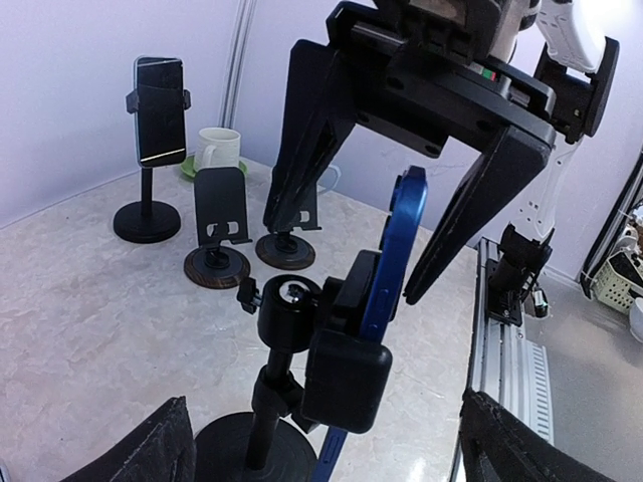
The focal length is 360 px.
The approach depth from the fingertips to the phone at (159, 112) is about 36.8 centimeters.
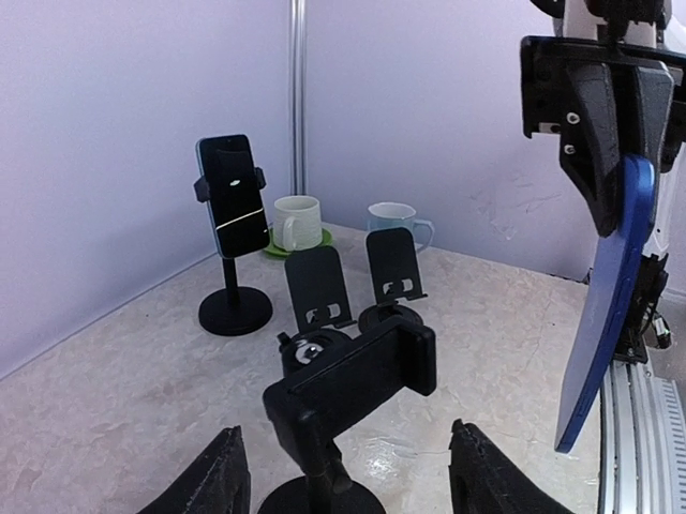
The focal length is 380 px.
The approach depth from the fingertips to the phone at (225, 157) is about 36.8 centimeters.
